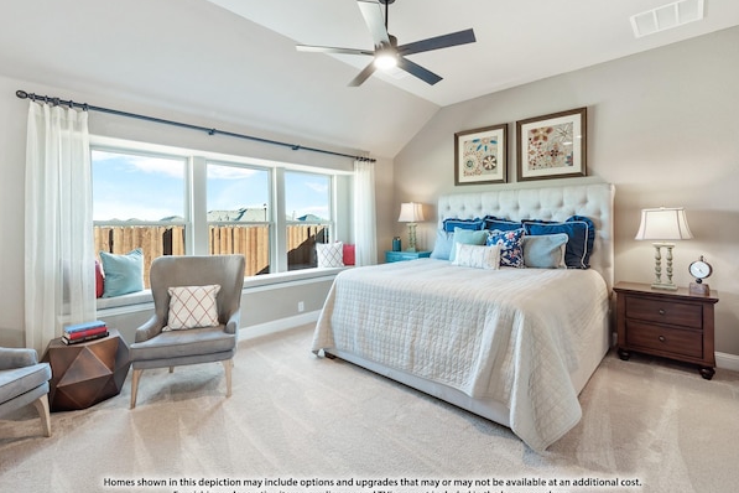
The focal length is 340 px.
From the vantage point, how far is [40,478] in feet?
5.45

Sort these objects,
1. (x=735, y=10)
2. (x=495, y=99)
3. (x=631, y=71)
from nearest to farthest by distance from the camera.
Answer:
(x=735, y=10), (x=631, y=71), (x=495, y=99)

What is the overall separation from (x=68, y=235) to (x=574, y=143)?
15.4 ft

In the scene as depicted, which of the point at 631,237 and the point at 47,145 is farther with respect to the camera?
the point at 631,237

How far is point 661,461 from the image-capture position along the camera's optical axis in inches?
67.4

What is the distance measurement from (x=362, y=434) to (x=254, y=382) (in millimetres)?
1086

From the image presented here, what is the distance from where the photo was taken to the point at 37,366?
2.01 metres

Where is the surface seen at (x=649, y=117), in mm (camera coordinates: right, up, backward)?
(2647, 1224, -3188)

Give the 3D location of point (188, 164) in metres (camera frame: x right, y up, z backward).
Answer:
(-1.94, 0.88, -3.66)

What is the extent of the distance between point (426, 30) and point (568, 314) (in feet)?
8.08

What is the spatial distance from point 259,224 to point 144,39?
7.08 ft

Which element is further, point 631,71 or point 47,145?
point 631,71

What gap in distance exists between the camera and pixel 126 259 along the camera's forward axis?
3.11 metres

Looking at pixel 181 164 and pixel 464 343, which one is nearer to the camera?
pixel 464 343

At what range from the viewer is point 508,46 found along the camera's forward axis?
3.10 meters

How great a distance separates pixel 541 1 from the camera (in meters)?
2.47

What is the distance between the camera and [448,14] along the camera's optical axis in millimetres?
2605

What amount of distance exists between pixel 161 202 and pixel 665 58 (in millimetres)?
5053

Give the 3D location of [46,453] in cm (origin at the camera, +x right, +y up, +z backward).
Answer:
(-174, -112, -185)

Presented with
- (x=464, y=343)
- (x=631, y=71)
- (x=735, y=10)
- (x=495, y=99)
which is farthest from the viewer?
(x=495, y=99)

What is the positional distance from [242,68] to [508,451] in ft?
11.6

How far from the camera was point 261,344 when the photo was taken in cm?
350

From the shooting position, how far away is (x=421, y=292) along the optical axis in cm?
242
